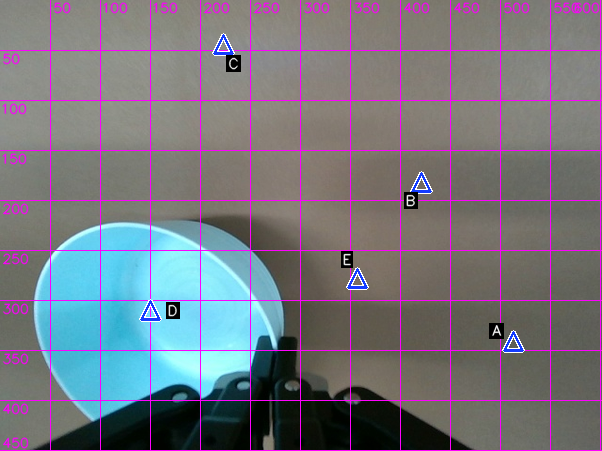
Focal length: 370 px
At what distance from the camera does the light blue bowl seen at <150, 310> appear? 20.1 cm
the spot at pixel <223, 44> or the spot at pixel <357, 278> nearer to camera the spot at pixel <223, 44>
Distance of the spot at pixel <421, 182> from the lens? 17.5 cm
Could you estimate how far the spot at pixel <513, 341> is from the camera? 19.3 cm
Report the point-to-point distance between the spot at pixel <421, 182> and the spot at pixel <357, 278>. 5.9 cm
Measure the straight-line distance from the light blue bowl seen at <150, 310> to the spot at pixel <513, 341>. 19.7 cm
